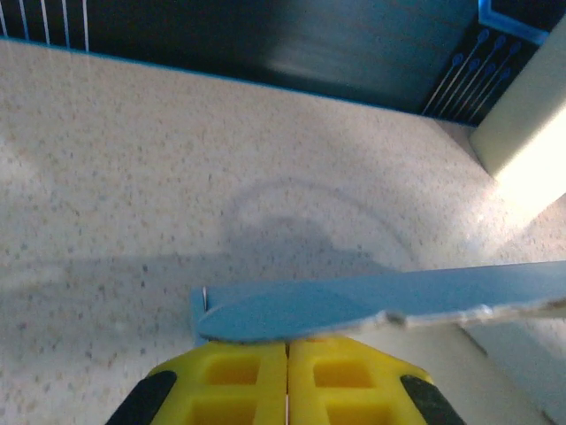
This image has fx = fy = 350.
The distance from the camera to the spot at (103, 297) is 195 mm.
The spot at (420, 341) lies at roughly 244 mm from the camera.
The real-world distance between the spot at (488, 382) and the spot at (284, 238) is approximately 177 mm.
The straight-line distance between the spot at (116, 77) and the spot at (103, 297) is 249 mm.
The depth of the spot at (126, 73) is 359 mm.
